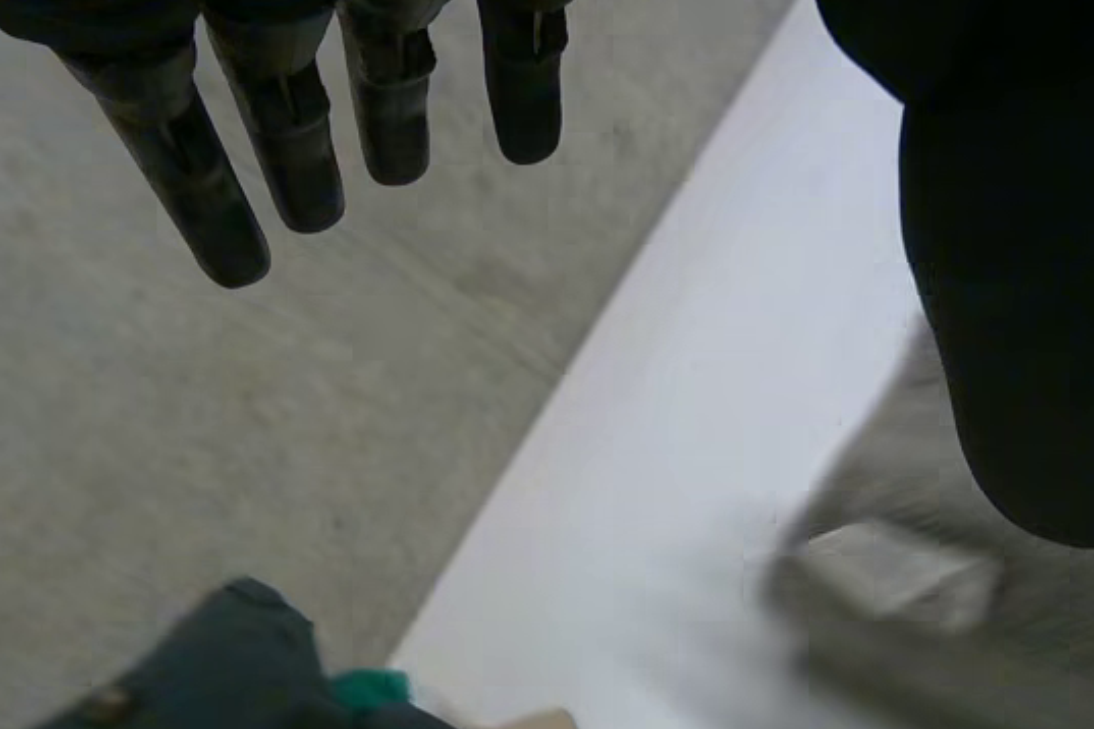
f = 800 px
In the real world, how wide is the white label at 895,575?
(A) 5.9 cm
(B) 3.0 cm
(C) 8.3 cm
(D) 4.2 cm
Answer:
(B) 3.0 cm
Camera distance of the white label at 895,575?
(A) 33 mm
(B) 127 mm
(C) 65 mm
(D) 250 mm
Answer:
(D) 250 mm
